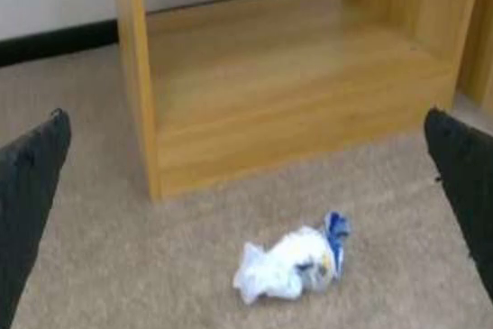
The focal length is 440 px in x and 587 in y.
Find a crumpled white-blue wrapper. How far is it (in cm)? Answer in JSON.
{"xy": [290, 266], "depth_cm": 54.6}
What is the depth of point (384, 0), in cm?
92.0
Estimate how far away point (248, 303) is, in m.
0.560
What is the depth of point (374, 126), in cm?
77.4
